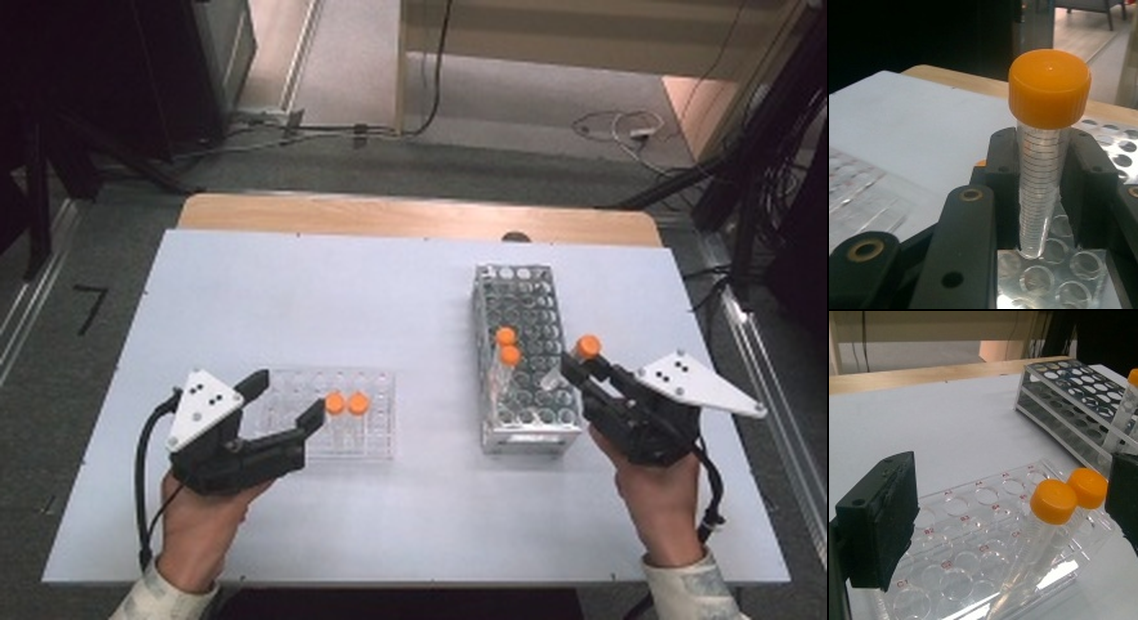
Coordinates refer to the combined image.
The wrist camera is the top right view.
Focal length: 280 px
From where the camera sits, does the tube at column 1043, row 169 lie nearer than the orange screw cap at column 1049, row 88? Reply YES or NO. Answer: NO
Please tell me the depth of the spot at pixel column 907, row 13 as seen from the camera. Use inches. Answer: approx. 44.5 in
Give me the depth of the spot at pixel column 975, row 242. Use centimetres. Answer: approx. 5.7 cm
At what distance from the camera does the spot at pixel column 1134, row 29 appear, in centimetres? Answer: approx. 131.7 cm
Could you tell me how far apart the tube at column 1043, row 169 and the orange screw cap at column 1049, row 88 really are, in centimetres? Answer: approx. 3.1 cm
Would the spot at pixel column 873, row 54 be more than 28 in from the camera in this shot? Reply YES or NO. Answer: YES
